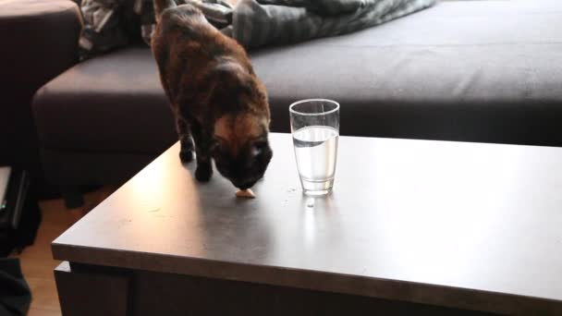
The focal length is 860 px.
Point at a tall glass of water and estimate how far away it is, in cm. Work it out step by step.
Pixel: (315, 142)
Edge pixels: (313, 99), (317, 194)
Span in the image = √((317 − 313)² + (194 − 99)²) = 95 px
Real span ≈ 14.0 cm
Distance = focal length × real span ÷ span in the image = 860 × 14.0 ÷ 95 = 126.7 cm
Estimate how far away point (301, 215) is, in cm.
123.5
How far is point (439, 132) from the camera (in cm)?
170.3
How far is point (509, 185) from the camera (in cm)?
126.0
